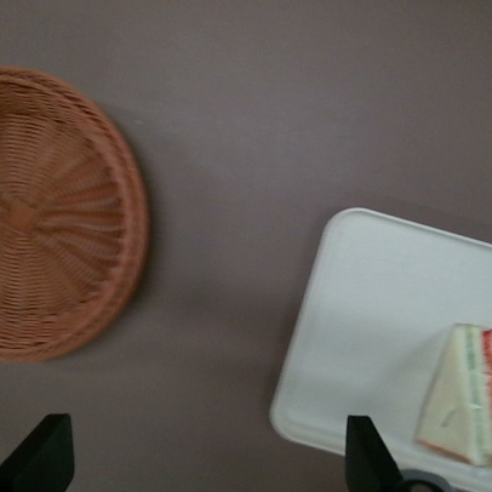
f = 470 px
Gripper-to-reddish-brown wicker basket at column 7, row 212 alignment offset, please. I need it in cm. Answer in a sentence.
Pointing the fingers straight at the reddish-brown wicker basket calls for a shift of 24.4 cm left and 5.7 cm up.
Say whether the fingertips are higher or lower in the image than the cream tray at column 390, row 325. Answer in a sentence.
In the image, the fingertips appear lower than the cream tray at column 390, row 325.
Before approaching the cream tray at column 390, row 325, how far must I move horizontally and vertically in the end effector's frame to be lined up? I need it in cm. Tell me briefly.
Move the gripper 16.7 cm right and 6.3 cm down.
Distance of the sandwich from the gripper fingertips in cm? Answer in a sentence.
The sandwich is located 38.2 cm from the end effector's fingertips.
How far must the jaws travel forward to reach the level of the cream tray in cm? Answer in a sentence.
The fingertips would draw even with the cream tray after a forward move of 33.4 cm.
